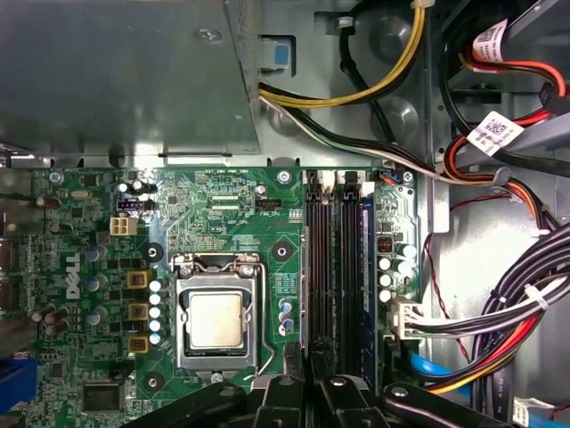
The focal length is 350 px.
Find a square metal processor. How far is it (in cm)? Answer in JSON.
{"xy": [215, 325], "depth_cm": 20.0}
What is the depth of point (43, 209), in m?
0.20
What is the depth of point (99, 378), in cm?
20.3
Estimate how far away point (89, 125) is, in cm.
15.0
